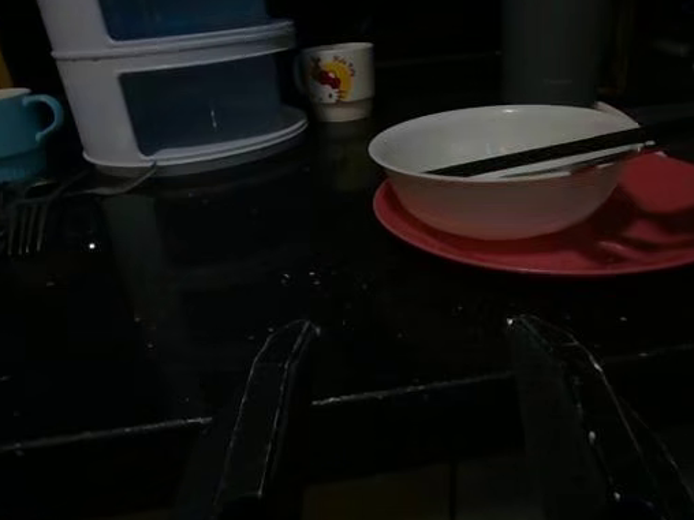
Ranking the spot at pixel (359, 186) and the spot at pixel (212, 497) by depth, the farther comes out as the spot at pixel (359, 186).
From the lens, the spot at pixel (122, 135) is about 0.514 metres away.
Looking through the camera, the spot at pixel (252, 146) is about 0.540 metres away.
